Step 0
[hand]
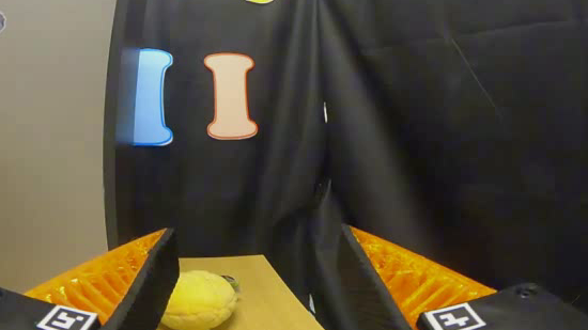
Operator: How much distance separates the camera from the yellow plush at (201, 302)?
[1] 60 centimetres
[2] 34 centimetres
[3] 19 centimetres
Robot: 1
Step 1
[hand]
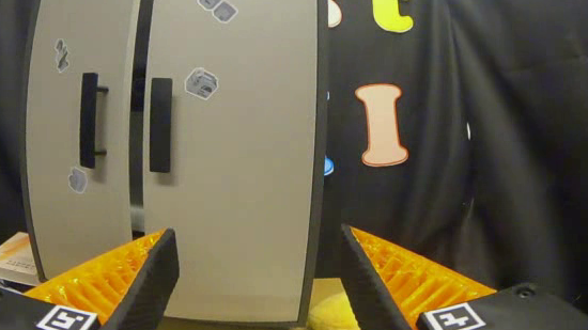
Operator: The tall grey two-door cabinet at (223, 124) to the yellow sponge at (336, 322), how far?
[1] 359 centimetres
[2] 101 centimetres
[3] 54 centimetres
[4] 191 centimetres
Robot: 3
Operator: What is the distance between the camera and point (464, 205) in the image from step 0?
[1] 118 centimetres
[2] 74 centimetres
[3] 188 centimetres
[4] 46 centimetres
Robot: 2
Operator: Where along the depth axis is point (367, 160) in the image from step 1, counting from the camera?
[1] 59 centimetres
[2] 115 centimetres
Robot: 2
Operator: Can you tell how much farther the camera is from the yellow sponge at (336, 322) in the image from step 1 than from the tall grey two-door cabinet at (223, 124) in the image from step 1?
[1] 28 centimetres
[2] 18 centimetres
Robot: 2
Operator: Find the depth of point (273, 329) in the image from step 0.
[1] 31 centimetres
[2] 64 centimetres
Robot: 2
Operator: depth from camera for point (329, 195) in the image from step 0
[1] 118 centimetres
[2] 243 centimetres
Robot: 1
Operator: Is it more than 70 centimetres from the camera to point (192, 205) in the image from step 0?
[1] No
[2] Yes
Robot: 2
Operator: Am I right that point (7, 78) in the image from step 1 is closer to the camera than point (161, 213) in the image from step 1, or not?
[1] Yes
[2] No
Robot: 2
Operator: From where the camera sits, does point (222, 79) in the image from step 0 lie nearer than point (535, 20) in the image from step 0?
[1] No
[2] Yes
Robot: 1
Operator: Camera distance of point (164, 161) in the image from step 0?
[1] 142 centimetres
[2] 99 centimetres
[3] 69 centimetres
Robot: 2
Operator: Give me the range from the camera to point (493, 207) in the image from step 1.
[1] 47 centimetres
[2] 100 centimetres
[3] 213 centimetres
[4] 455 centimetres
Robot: 2
